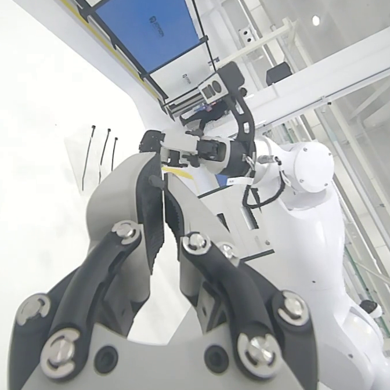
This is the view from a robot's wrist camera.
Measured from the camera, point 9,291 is 217 mm away.
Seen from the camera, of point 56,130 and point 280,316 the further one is point 56,130.
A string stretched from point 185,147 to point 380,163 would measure 4644 mm.
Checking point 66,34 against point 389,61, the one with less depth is point 66,34.
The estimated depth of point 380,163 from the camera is 4146 mm.
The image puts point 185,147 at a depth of 328 mm.
